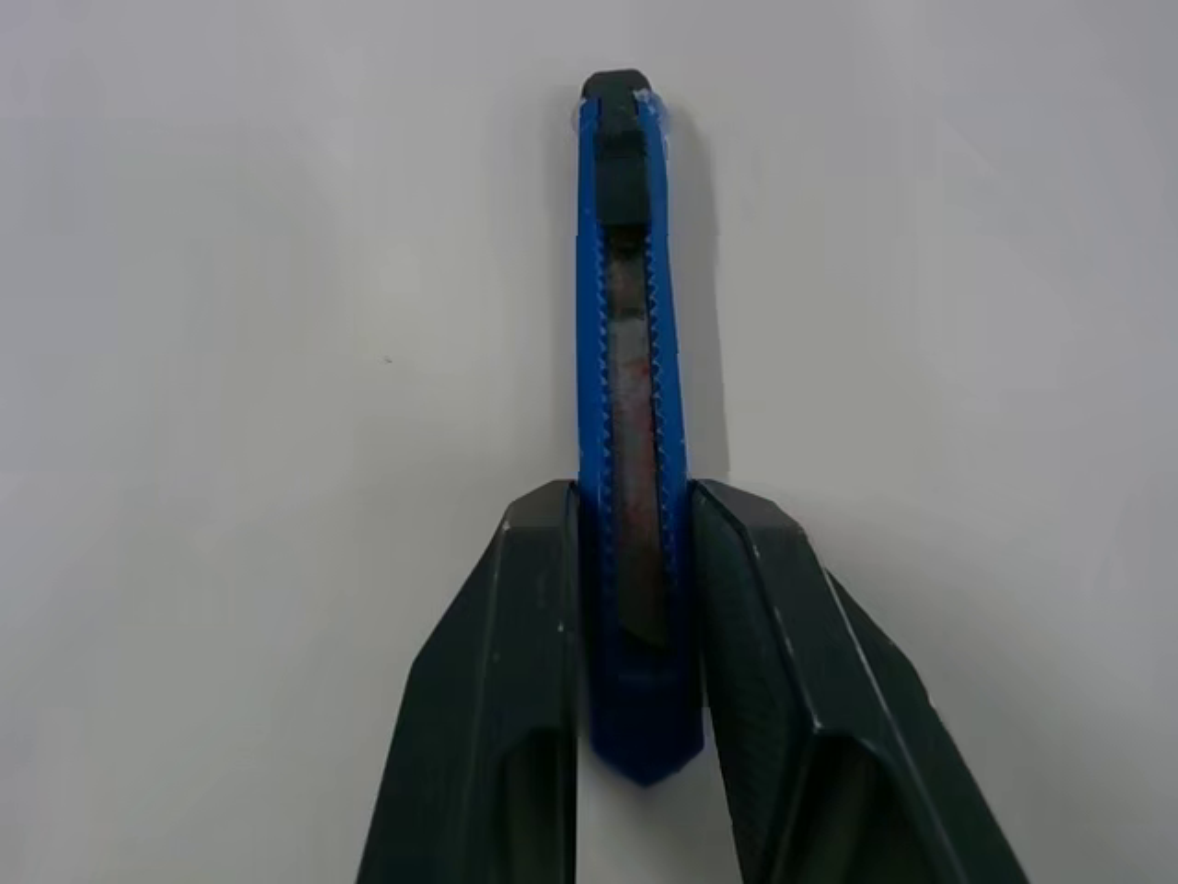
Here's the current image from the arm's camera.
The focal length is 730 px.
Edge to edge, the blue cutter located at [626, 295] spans 14 millimeters.
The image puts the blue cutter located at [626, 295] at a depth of 104 millimeters.
